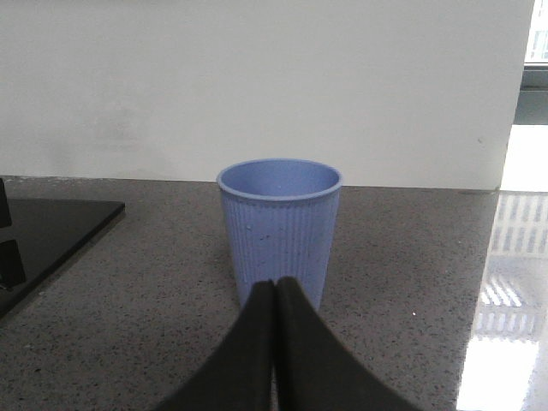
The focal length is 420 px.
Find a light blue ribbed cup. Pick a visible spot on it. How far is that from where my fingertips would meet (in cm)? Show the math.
Where the fingertips would meet: at (279, 310), depth ≈ 11.7 cm
Light blue ribbed cup: at (280, 201), depth ≈ 23.0 cm
Ahead = object depth - fingertip depth = 23.0 - 11.7 = 11.3 cm
Right of the fingertips ≈ 0.1 cm
Down from the fingertips ≈ -2.9 cm
Straight-line distance = √(ahead² + right² + down²) = √(11.3² + 0.1² + (-2.9)²) = 11.7 cm
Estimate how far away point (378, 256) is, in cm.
38.7
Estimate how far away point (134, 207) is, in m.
0.495
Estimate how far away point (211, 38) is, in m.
0.517
